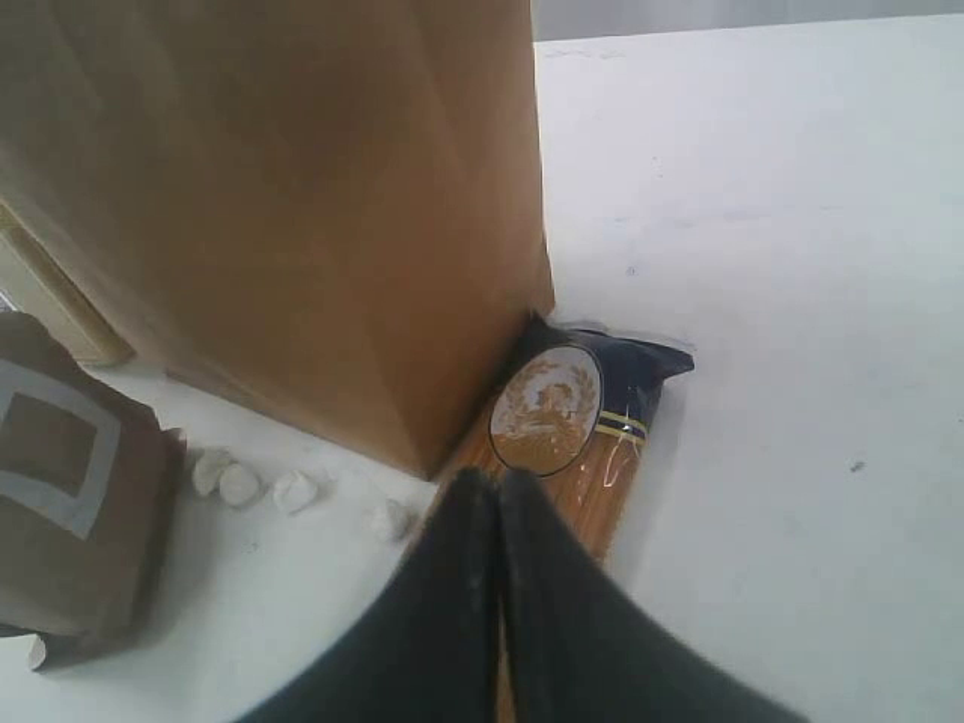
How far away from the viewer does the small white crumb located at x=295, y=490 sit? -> Close to 377 mm.
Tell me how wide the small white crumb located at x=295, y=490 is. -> Around 21 mm, I'd say.
